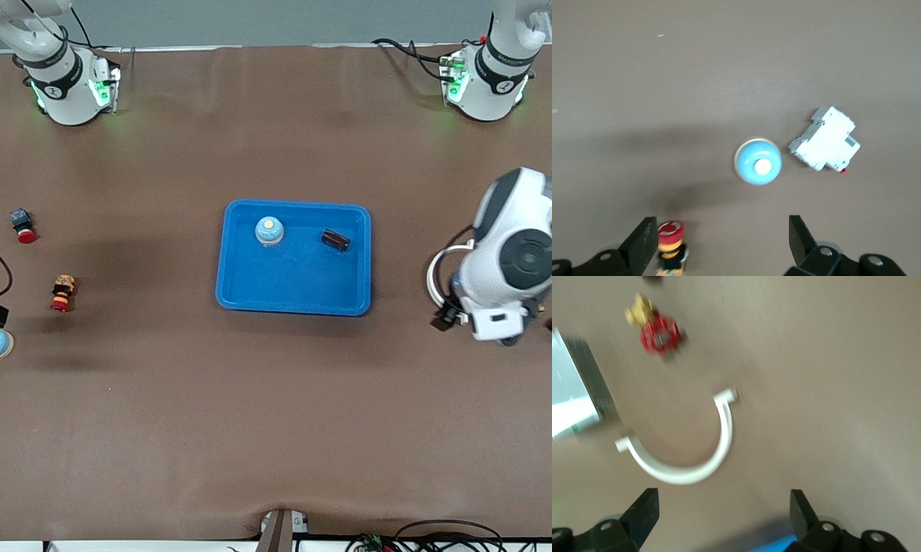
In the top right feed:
What forward advance puts the fingertips level with the red-capped push button @ (670, 241) in cm?
Answer: about 11.1 centimetres
What's the approach-axis offset to the bell @ (758, 162) from the fingertips in cm?
Answer: about 11.3 centimetres
how far ahead of the gripper tips is the breaker @ (825, 147) along its axis
Report lengths in cm.
Answer: about 12.6 centimetres
Give me the side offset to the red-capped push button @ (670, 241), measured from the fingertips. Report lengths in cm.
Answer: left 7.4 centimetres
what's the side-to-side gap from the fingers to the breaker @ (825, 147)
Report lengths in cm.
Answer: right 12.4 centimetres
What's the left-right and up-down distance between where the gripper is pointing and the bell @ (758, 162) in cm?
Answer: right 3.8 centimetres, up 1.8 centimetres
In the camera's picture, would you move the gripper up or down to point at the breaker @ (825, 147)?
Answer: up
